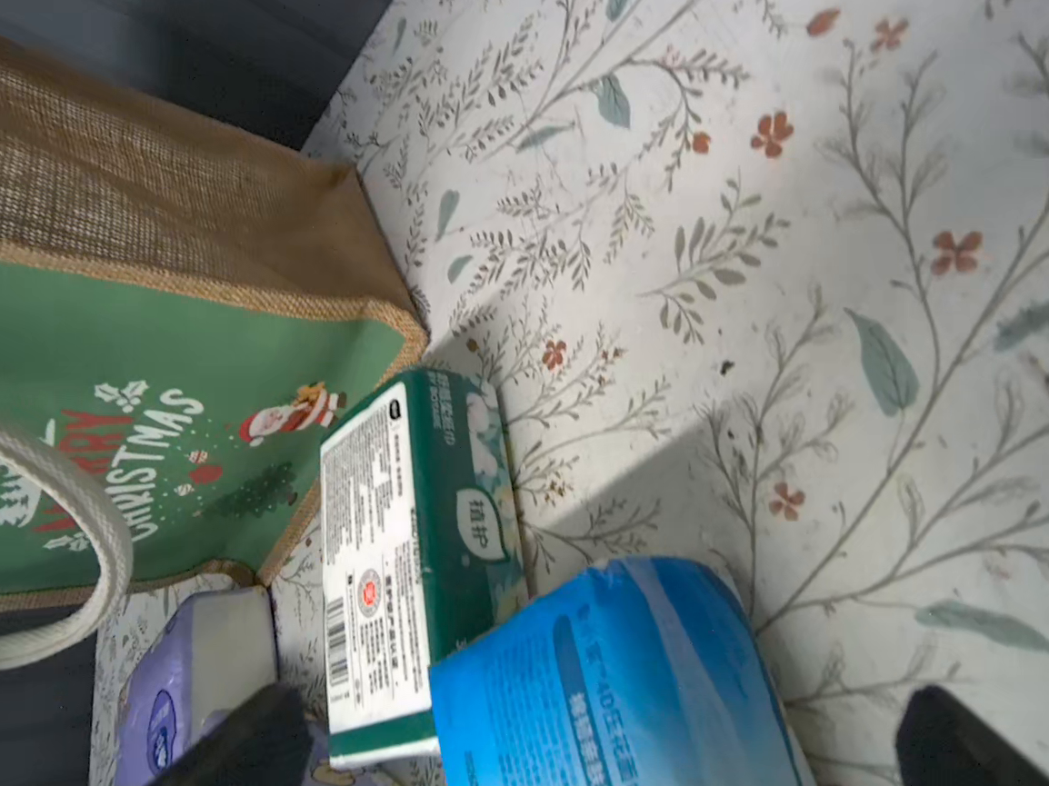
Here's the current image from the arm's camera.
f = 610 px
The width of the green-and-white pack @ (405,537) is 91 millimeters.
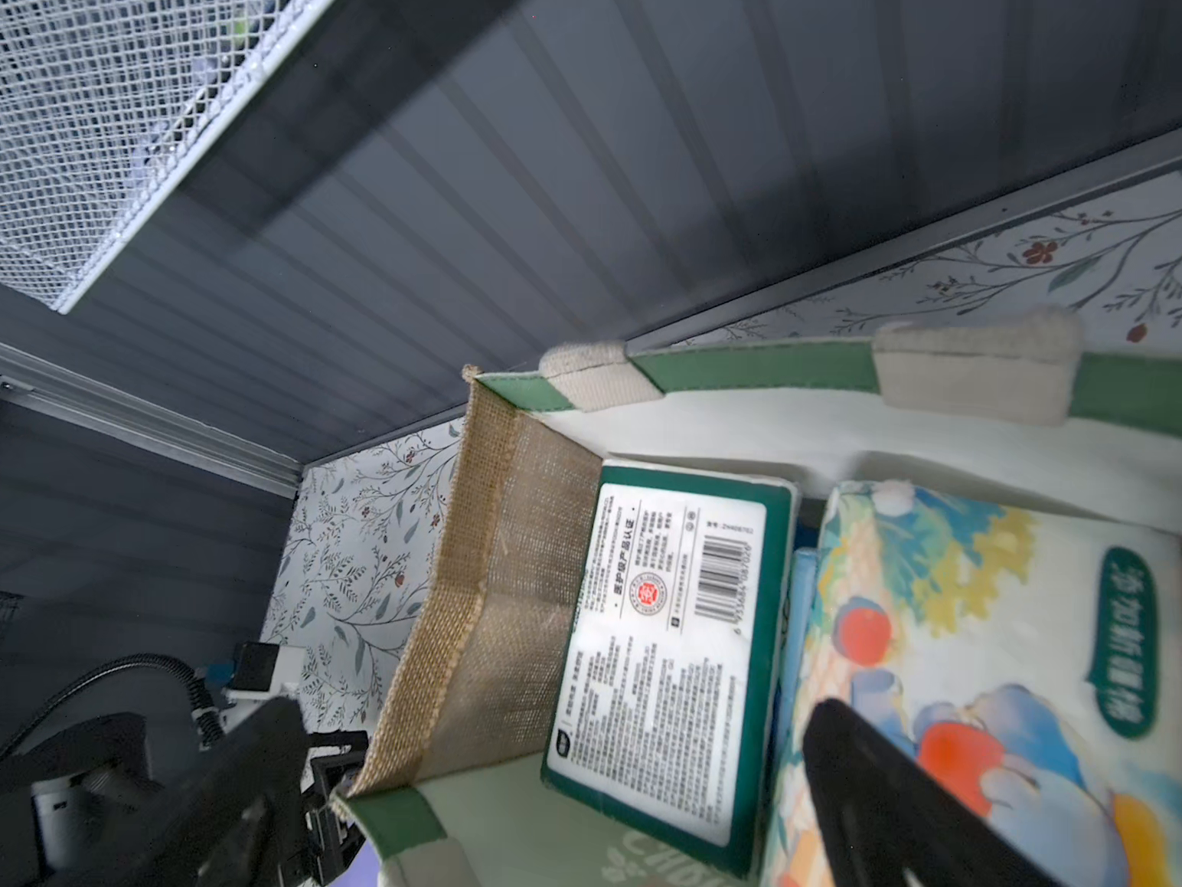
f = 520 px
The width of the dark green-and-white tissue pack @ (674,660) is 87 millimeters.
